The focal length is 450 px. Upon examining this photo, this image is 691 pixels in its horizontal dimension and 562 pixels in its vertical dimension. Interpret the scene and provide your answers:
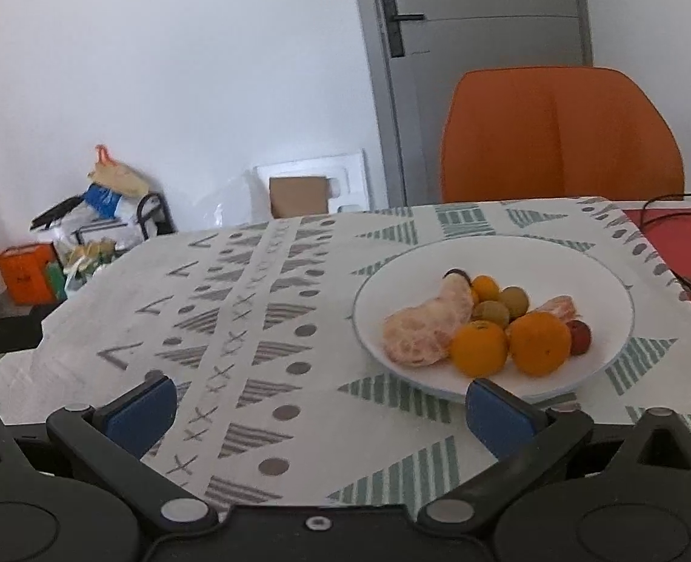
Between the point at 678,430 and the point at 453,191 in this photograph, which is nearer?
the point at 678,430

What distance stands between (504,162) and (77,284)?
173.4cm

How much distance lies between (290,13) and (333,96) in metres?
0.37

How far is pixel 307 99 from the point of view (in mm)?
1646

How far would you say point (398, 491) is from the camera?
0.737ft

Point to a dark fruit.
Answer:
(457, 273)

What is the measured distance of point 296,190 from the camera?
1.78m

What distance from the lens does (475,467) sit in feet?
0.76

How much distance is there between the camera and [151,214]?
5.984 feet

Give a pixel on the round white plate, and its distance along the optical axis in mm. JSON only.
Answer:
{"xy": [603, 290], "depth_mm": 303}

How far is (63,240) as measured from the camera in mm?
1878

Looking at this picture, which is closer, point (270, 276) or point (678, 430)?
point (678, 430)

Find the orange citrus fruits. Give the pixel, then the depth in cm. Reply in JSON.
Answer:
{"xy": [539, 345], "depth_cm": 26.3}

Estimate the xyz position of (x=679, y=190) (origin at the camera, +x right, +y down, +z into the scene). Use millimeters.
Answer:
(594, -155, 628)

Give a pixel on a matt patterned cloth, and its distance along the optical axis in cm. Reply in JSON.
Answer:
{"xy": [257, 332], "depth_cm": 38.0}

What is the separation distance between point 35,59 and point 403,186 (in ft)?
6.14

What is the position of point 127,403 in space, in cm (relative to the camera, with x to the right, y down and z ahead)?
(-5.3, 3.0, 9.8)

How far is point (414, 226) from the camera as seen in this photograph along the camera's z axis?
516 mm

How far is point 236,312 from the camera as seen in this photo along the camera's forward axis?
40.6 centimetres

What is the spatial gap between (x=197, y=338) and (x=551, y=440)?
13.95 inches

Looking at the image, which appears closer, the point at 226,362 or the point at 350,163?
the point at 226,362
